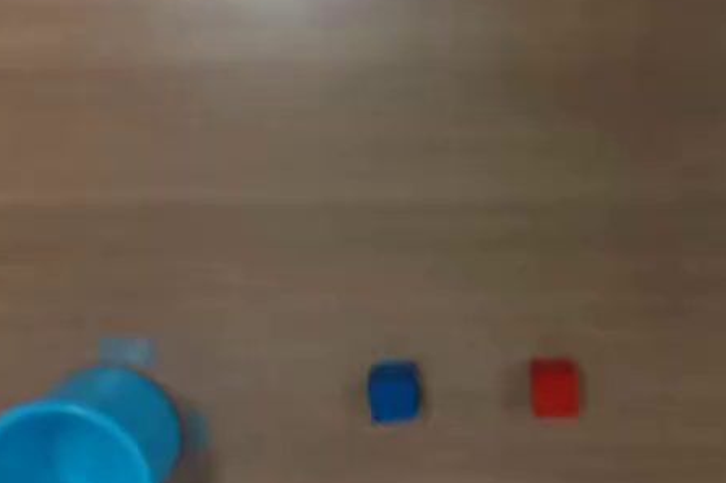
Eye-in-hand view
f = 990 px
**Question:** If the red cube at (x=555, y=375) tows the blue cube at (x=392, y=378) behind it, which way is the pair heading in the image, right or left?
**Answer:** right

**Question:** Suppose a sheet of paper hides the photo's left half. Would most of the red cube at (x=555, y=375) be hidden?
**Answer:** no

